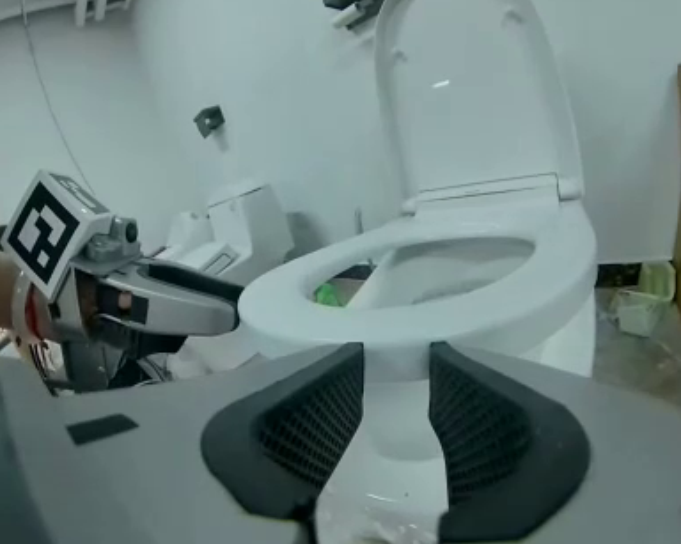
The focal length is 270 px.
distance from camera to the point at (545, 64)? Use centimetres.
~28.0 cm
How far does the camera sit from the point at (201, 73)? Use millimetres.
~1226 mm
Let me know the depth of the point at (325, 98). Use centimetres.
~86.5 cm
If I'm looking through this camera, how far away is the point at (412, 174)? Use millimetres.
~564 mm
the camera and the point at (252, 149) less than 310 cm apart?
Yes
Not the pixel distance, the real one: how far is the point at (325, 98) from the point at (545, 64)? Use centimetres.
~77.3 cm
